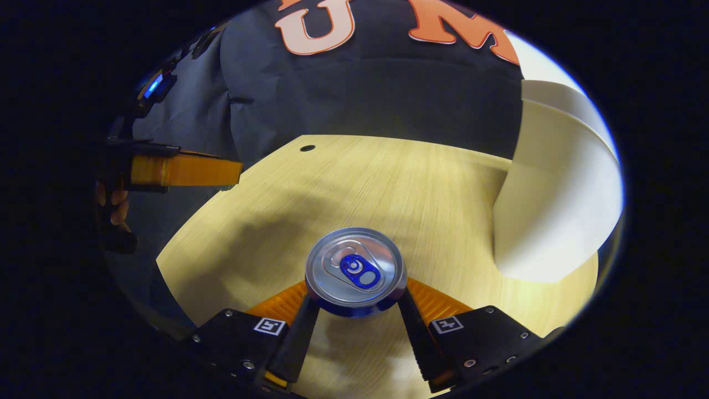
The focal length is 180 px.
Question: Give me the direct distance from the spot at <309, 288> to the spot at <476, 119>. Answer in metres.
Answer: 0.551 m.

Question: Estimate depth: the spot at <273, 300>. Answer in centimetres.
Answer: 9.6 cm.

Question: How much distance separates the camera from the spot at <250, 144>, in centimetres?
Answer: 57.0 cm.

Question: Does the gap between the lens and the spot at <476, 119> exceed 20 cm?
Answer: Yes.

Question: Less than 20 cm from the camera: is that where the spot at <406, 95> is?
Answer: No.

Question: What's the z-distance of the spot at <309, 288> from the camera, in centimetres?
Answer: 10.0 cm.

